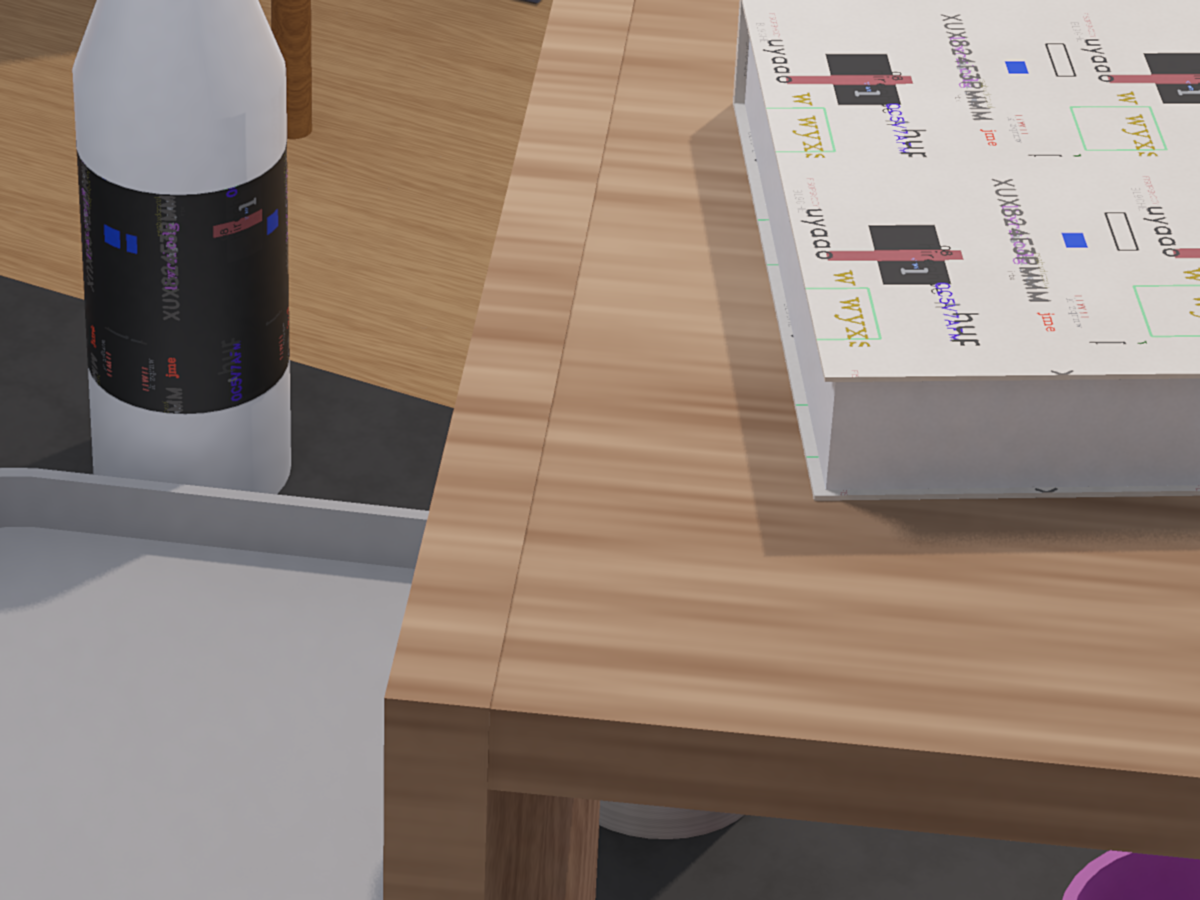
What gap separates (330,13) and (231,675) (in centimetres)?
174.8

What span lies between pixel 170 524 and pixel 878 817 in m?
0.548

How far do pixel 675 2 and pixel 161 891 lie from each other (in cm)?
32.9

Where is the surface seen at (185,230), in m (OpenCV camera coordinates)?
(-0.117, -0.062, 1.028)

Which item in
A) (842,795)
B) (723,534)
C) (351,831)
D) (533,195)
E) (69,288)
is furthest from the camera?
(69,288)

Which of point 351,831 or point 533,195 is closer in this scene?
point 533,195

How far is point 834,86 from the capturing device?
0.655 meters

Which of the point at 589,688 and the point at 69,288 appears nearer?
the point at 589,688

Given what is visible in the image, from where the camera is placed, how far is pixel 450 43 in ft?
8.847

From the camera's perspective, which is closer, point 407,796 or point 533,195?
point 407,796

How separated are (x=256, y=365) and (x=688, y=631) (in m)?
0.518

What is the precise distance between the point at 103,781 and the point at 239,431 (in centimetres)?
13.3

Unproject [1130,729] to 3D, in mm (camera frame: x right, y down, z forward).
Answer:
(80, 42, 549)

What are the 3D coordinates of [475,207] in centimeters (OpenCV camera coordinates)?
(-8.6, -16.7, 251.0)

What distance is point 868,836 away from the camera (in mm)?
985

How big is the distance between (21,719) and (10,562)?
0.072 m

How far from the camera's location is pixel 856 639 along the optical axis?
564 mm

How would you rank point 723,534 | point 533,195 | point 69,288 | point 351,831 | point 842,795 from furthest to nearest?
point 69,288 > point 351,831 > point 533,195 > point 723,534 > point 842,795

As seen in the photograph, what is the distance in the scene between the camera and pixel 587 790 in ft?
1.819

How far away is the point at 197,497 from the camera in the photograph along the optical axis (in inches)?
41.91

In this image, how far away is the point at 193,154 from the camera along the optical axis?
101.5 centimetres

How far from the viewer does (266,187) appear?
3.400 ft

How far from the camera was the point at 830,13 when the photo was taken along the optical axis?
0.677m
